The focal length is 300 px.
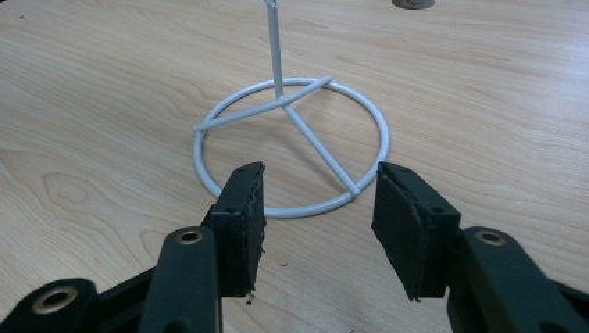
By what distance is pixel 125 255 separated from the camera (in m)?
0.162

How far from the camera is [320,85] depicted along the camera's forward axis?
0.758 ft

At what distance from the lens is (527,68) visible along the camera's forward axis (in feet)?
0.826

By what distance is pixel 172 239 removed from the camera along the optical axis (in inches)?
2.66

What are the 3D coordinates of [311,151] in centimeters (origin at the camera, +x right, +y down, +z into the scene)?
(1.3, -1.0, 20.3)

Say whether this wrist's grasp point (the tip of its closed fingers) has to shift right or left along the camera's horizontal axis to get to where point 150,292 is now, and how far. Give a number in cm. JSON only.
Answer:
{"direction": "left", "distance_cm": 3.4}

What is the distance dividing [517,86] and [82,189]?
326 millimetres

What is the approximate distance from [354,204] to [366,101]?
0.299 feet

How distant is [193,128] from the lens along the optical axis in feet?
0.711

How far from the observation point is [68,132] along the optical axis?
0.236 m

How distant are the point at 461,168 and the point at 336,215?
8.5 cm

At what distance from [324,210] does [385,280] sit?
0.048 m

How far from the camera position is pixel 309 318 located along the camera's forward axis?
135mm

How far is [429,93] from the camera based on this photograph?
236mm

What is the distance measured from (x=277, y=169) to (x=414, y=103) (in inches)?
4.73

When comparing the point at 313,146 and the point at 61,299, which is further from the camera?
the point at 313,146

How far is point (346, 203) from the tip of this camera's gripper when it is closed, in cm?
6.6

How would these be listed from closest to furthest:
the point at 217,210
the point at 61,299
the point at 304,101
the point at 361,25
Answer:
the point at 61,299 → the point at 217,210 → the point at 304,101 → the point at 361,25

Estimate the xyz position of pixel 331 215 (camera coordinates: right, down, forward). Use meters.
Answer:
(0.021, 0.027, 0.170)

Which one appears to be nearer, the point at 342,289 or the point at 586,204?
the point at 342,289

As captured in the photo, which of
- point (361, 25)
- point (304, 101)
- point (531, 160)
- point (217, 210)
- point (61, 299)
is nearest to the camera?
point (61, 299)

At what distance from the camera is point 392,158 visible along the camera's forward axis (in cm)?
19.5

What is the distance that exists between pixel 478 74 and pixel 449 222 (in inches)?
9.14

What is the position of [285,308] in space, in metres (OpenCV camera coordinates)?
(-0.004, 0.065, 0.139)

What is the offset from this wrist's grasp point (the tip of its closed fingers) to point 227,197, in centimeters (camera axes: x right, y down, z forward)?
(-2.6, 0.0, -3.3)

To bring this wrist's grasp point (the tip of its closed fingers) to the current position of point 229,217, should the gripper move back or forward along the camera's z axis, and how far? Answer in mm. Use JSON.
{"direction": "back", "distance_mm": 41}

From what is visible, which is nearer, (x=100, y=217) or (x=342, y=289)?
(x=342, y=289)
